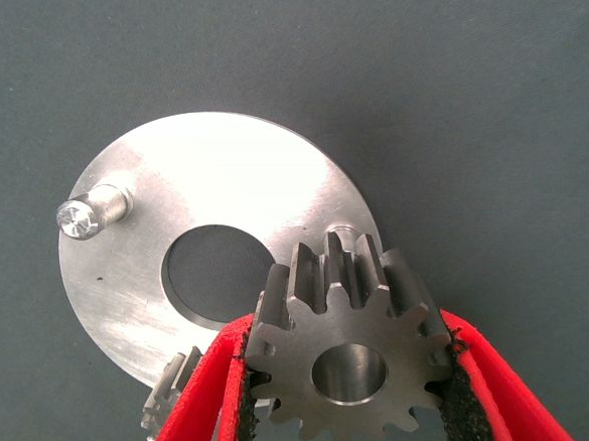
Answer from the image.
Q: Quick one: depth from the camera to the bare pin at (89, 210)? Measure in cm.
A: 12.6 centimetres
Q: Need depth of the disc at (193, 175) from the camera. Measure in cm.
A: 14.4 centimetres
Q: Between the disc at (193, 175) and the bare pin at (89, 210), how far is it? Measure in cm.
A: 3.7 centimetres
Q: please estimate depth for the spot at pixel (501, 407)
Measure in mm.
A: 66 millimetres
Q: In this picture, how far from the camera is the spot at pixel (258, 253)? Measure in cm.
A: 15.7 centimetres
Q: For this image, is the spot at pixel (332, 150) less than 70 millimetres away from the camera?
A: no
